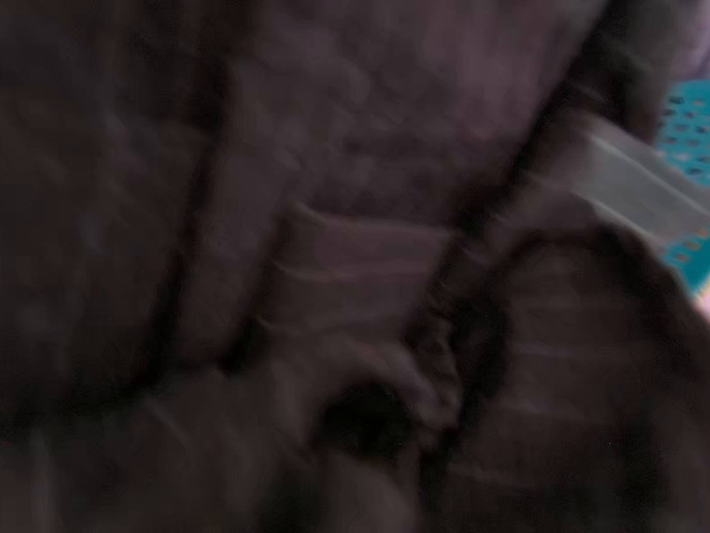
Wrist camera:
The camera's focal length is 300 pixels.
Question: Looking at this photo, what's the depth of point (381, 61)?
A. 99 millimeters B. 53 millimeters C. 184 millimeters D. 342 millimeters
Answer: B. 53 millimeters

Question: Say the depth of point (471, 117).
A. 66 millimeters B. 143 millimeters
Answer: A. 66 millimeters

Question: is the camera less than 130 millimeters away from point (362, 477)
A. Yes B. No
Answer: A. Yes

